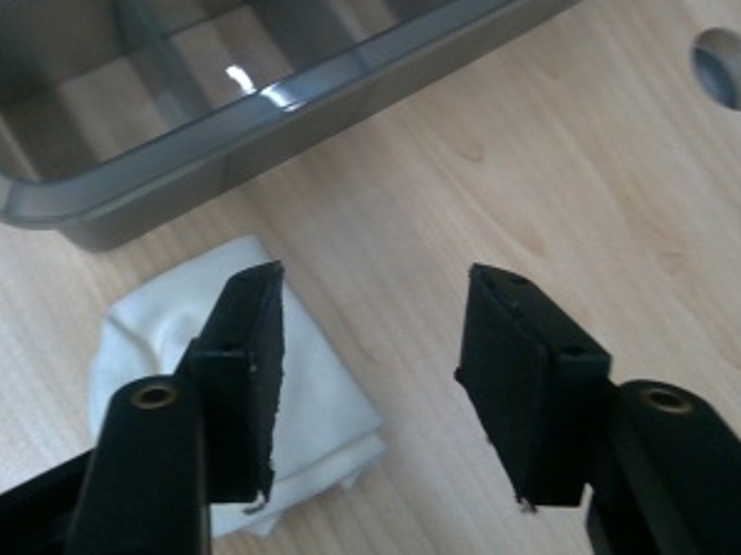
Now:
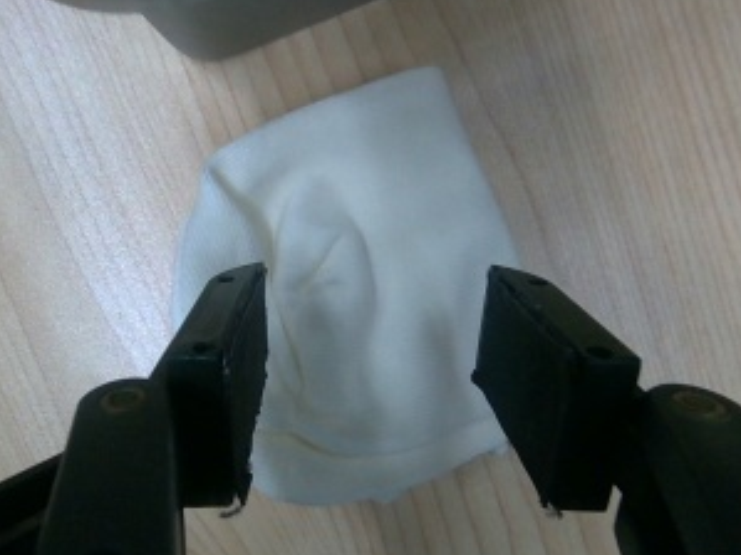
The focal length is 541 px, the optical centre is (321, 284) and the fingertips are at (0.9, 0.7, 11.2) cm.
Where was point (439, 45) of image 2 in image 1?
[255, 223]
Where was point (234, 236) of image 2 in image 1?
[129, 359]
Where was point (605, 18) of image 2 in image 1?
[355, 192]
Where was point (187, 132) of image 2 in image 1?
[89, 301]
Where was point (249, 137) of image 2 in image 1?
[132, 294]
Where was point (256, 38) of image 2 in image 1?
[133, 233]
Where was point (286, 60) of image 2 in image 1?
[154, 245]
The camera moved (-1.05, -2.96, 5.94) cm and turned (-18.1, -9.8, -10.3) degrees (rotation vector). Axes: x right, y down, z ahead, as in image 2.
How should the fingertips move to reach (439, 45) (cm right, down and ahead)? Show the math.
Same point in image 1: (255, 223)
Lens distortion: small
Corrected for the turn = (255, 223) rotated by (18.1, 9.8, 10.3) degrees = (376, 35)
Disparity in x = 376 − 439 = -63 px
Pixels from centre = 376 − 321 = 55 px
Depth = (focal length × move right − pixels from centre × move ahead) ÷ disparity = (541 × (-1.05) − 55 × 5.94) ÷ (-63) = (-568.05 − 326.7) ÷ (-63) = -894.75 ÷ (-63) = 14.2 cm
Right of the camera = (x − centre x) × depth ÷ focal length = (439 − 321) × 14.2 ÷ 541 = 3.1 cm
Down from the camera = (y − centre y) × depth ÷ focal length = (45 − 284) × 14.2 ÷ 541 = -6.3 cm
From the fingertips = (right, down, depth) − fingertips = (3.1, -6.3, 14.2) − (0.9, 0.7, 11.2) = (2.2, -7.0, 3.0) cm
Between the fingers? no
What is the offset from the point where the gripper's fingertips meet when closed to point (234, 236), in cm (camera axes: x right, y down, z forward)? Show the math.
Same point in image 1: (129, 359)
Lens distortion: small
Corrected for the turn = (129, 359) rotated by (18.1, 9.8, 10.3) degrees = (232, 161)
Disparity in y = 161 − 236 = -75 px
Pixels from centre = 161 − 284 = -123 px
Depth = (focal length × move down − pixels from centre × move ahead) ÷ disparity = (541 × (-2.96) − (-123) × 5.94) ÷ (-75) = (-1601.36 − (-730.62)) ÷ (-75) = -870.74 ÷ (-75) = 11.6 cm
Right of the camera = (x − centre x) × depth ÷ focal length = (234 − 321) × 11.6 ÷ 541 = -1.9 cm
Down from the camera = (y − centre y) × depth ÷ focal length = (236 − 284) × 11.6 ÷ 541 = -1.0 cm
From the fingertips = (right, down, depth) − fingertips = (-1.9, -1.0, 11.6) − (0.9, 0.7, 11.2) = (-2.8, -1.7, 0.4) cm
Between the fingers? maybe
